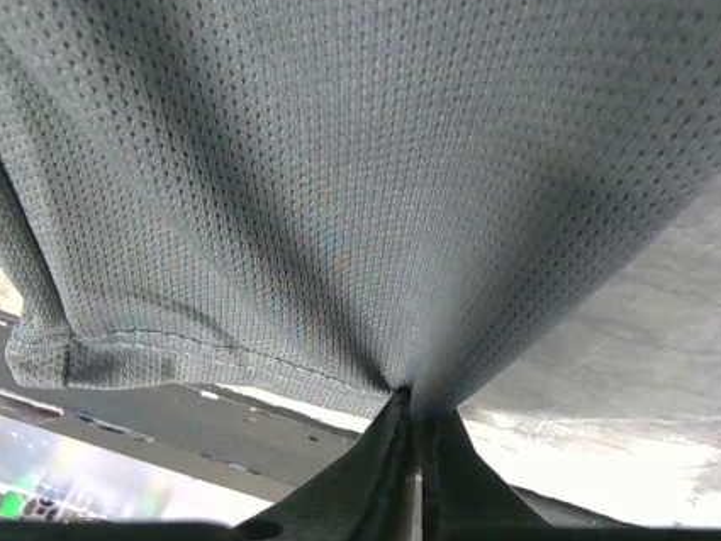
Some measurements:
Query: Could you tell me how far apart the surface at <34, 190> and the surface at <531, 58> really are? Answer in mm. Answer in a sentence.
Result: The surface at <531, 58> lies at a distance from the surface at <34, 190> of about 78 mm.
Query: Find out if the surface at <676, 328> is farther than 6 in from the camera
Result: Nope.
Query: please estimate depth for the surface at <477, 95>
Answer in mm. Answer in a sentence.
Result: The surface at <477, 95> appears at a camera distance of 73 mm.
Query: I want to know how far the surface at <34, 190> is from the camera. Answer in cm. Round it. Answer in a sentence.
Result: The camera is separated from the surface at <34, 190> by 11 cm.
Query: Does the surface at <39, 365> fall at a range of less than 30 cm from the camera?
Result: Yep.
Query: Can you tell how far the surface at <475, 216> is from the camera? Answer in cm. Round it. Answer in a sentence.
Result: The camera sees the surface at <475, 216> at a depth of 9 cm.
